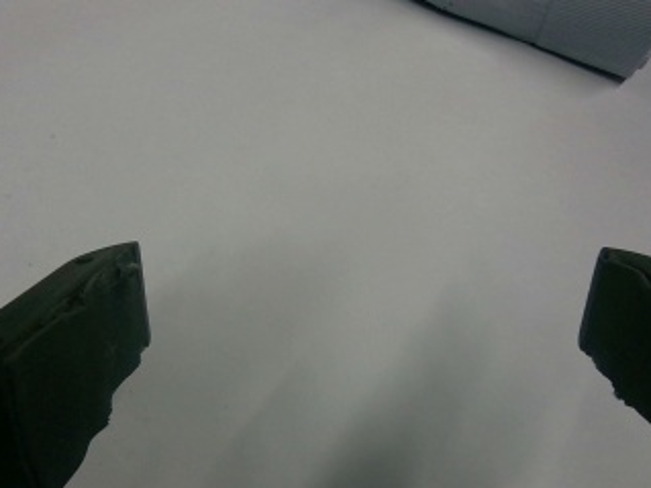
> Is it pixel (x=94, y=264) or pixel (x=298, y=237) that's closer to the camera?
pixel (x=94, y=264)
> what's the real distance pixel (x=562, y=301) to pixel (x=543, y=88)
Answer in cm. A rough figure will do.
13
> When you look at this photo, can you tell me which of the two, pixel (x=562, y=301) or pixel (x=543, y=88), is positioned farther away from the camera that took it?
pixel (x=543, y=88)
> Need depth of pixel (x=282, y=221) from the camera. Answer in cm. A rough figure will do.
18
